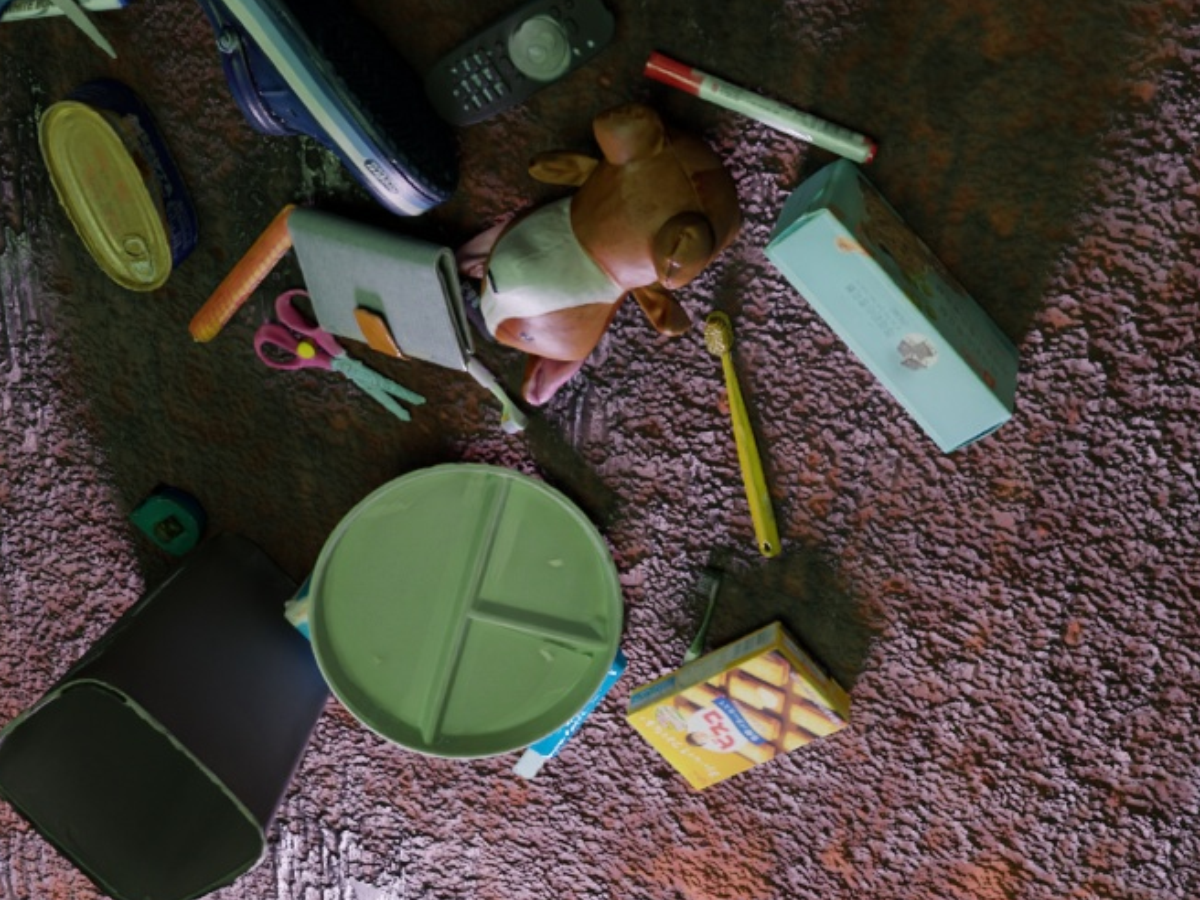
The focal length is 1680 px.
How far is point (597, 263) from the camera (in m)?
0.97
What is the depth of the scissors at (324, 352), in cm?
121.2
